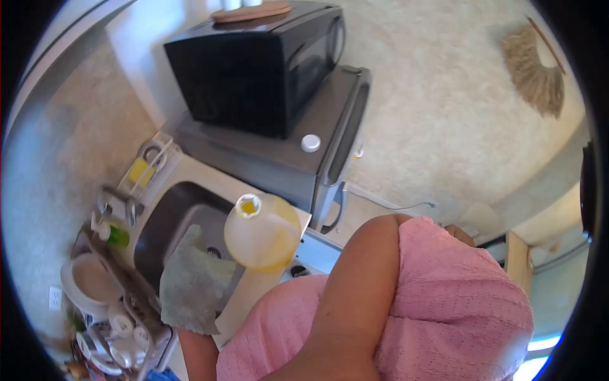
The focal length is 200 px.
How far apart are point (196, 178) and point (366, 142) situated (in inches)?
36.57

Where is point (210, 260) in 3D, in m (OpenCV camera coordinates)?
(-0.162, 0.127, 0.315)

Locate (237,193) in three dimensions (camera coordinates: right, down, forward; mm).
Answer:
(-185, 6, 565)

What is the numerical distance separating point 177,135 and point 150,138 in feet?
0.449

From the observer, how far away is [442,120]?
68.8cm

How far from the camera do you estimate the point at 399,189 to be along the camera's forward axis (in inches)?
49.72

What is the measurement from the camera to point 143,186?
0.478m

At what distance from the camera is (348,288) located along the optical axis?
5.94 inches

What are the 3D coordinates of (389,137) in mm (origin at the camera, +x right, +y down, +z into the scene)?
(501, -296, 968)

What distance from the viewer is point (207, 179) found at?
22.00 inches

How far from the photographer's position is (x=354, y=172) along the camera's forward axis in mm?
1398

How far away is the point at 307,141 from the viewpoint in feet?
1.383

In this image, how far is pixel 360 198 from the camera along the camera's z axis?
1489 millimetres

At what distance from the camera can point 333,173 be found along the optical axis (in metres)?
0.430
